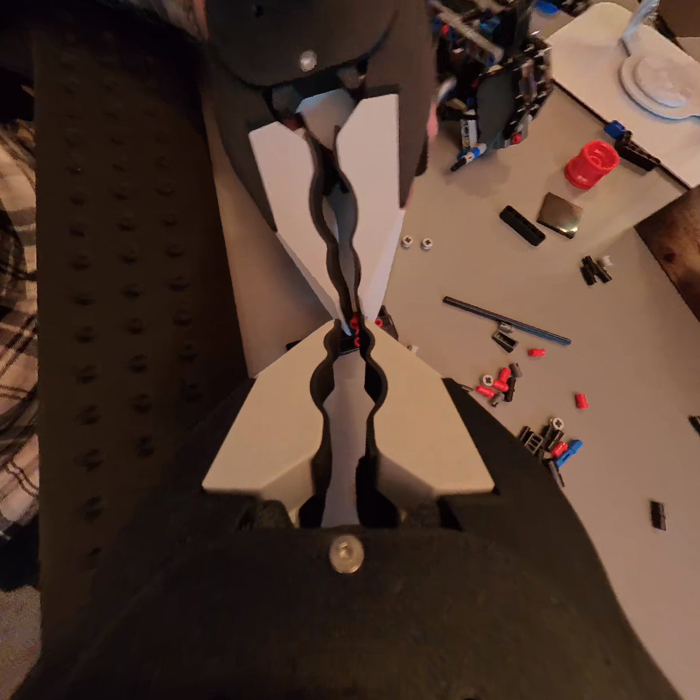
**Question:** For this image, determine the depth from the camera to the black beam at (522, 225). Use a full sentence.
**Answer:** The black beam at (522, 225) is at a depth of 9.0 in.

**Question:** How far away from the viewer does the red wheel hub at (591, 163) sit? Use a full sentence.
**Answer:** From where the picture was taken, the red wheel hub at (591, 163) is about 9.3 in away.

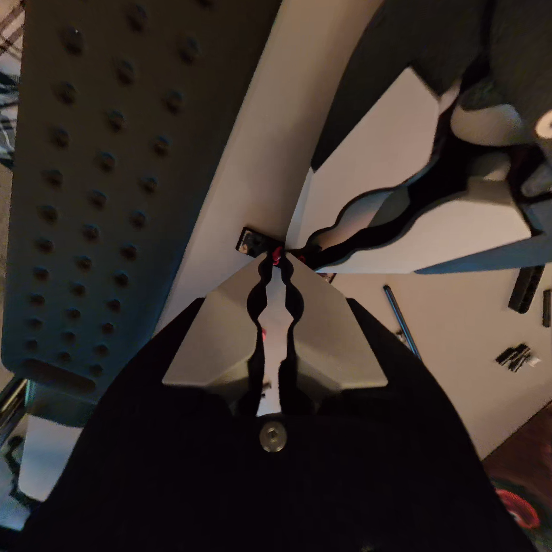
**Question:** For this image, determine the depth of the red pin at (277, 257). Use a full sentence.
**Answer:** The red pin at (277, 257) is at a depth of 5.4 in.

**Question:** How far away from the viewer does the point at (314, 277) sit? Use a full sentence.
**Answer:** From where the picture was taken, the point at (314, 277) is about 4.2 in away.

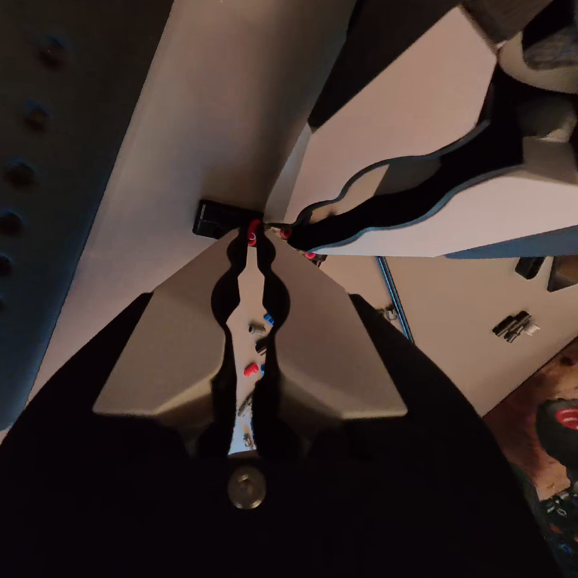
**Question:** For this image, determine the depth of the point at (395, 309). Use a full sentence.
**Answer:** The point at (395, 309) is at a depth of 8.4 in.

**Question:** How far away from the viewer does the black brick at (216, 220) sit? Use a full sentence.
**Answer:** From where the picture was taken, the black brick at (216, 220) is about 5.9 in away.

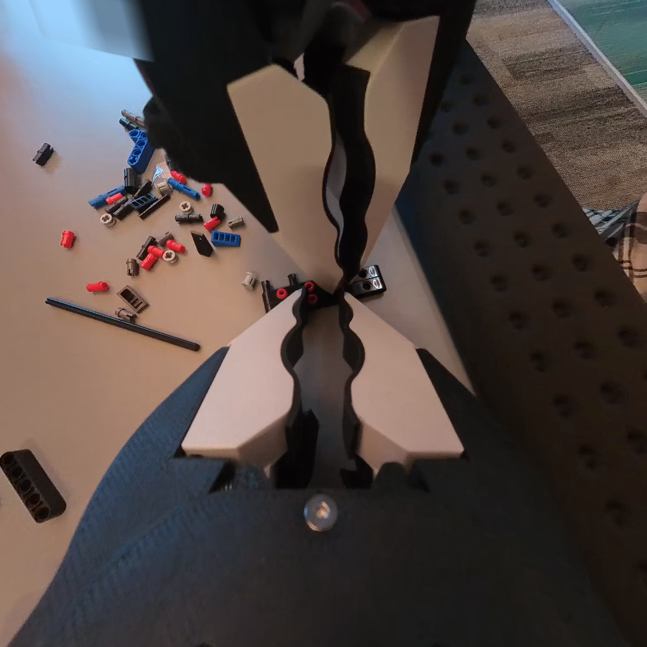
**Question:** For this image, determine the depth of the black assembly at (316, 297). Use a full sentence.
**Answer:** The black assembly at (316, 297) is at a depth of 6.1 in.

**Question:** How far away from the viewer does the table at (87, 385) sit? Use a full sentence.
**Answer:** From where the picture was taken, the table at (87, 385) is about 5.8 in away.

